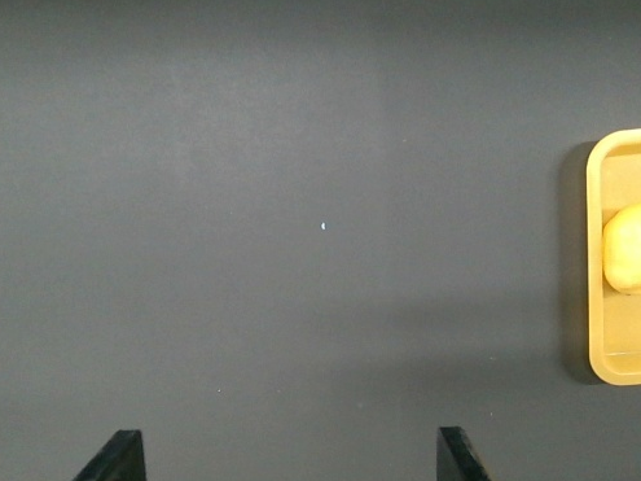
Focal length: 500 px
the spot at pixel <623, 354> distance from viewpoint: 54.3 centimetres
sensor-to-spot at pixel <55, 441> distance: 57.4 centimetres
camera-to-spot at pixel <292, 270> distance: 54.9 centimetres
